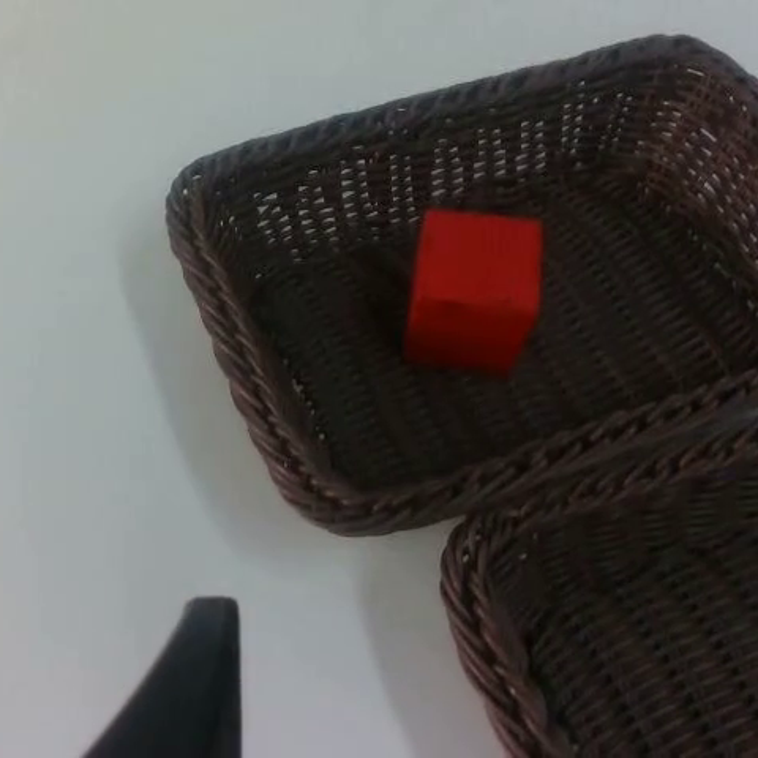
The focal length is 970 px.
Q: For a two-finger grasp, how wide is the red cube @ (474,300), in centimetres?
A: 5.1cm
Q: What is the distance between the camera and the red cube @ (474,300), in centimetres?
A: 39.5cm
